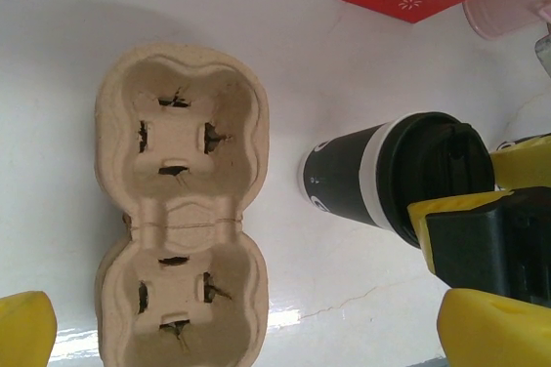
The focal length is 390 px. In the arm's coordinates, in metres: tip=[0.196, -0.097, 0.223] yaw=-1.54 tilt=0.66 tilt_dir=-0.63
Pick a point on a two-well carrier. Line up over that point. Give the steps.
Two-well carrier: pixel (182, 217)
Where the gripper would land: (139, 241)
Offset right in the picture ≈ 0.024 m
Offset up in the picture ≈ 0.013 m
Picture right, in the arm's axes = (cos(yaw), sin(yaw)) = (cos(-1.54), sin(-1.54)) = (0.031, -1.000)
Picture up, in the arm's axes = (-sin(yaw), cos(yaw)) = (1.000, 0.031)
Move = offset right × picture right + offset up × picture up = 0.024 × (0.031, -1.000) + 0.013 × (1.000, 0.031) = (0.014, -0.024) m
New position = tip + move = (0.196, -0.097) + (0.014, -0.024) = (0.210, -0.121) m
Distance to move = √(0.014² + (-0.024)²) = 0.028 m
Lined up already (within 0.02 m)? 0.028 ≥ 0.02, so no
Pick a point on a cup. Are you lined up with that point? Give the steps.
Cup: pixel (356, 183)
Where the gripper would land: (139, 241)
Offset right in the picture ≈ 0.136 m
Offset up in the picture ≈ 0.032 m
Picture right, in the arm's axes = (cos(yaw), sin(yaw)) = (cos(-1.54), sin(-1.54)) = (0.031, -1.000)
Picture up, in the arm's axes = (-sin(yaw), cos(yaw)) = (1.000, 0.031)
Move = offset right × picture right + offset up × picture up = 0.136 × (0.031, -1.000) + 0.032 × (1.000, 0.031) = (0.036, -0.135) m
New position = tip + move = (0.196, -0.097) + (0.036, -0.135) = (0.232, -0.232) m
Distance to move = √(0.036² + (-0.135)²) = 0.140 m
Lined up (within 0.02 m)? 0.140 ≥ 0.02, so no
